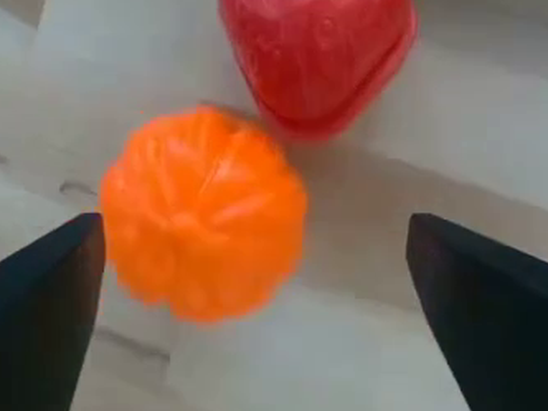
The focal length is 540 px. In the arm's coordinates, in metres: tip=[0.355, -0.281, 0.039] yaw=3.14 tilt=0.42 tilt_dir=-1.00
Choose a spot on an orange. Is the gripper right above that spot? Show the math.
Orange: pixel (202, 193)
Spot straight below the gripper: (277, 229)
Offset right in the picture ≈ -0.016 m
Offset up in the picture ≈ 0.007 m
Picture right, in the arm's axes = (cos(yaw), sin(yaw)) = (cos(3.14), sin(3.14)) = (-1.000, 0.002)
Picture up, in the arm's axes = (-sin(yaw), cos(yaw)) = (-0.002, -1.000)
Move = offset right · picture right + offset up · picture up = -0.016 · (-1.000, 0.002) + 0.007 · (-0.002, -1.000) = (0.016, -0.007) m
Goal = tip + move = (0.355, -0.281) + (0.016, -0.007) = (0.371, -0.288) m
Distance to move = √(0.016² + (-0.007)²) = 0.017 m
Lined up (within 0.02 m)? 0.017 < 0.02, so yes
